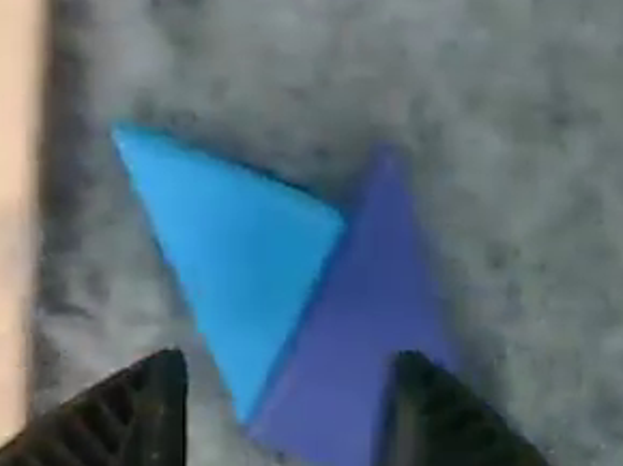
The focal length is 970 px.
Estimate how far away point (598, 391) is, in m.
0.150
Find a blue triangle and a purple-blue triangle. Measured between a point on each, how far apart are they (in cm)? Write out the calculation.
Blue triangle: at (243, 239), depth ~ 13.6 cm
Purple-blue triangle: at (377, 306), depth ~ 13.9 cm
Difference across the image ~ 2.1 cm
Depth difference = 13.9 - 13.6 = 0.3 cm
Total distance = sqrt(difference across the image**2 + depth difference**2) = sqrt(2.1**2 + 0.3**2) = 2.1 cm
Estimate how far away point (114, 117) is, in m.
0.136
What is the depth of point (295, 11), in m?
0.132
